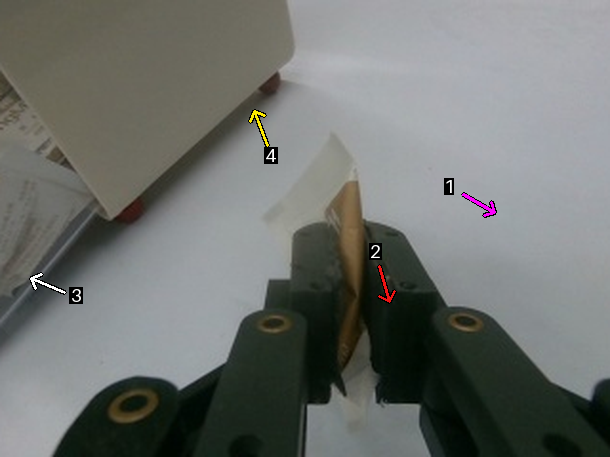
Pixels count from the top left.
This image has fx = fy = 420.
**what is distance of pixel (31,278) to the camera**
About 16.9 cm.

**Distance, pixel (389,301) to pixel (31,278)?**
Around 15.8 cm.

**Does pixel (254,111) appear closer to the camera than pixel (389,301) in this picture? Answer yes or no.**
No.

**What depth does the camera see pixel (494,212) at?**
Close to 17.7 cm.

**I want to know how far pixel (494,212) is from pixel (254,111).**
15.1 cm

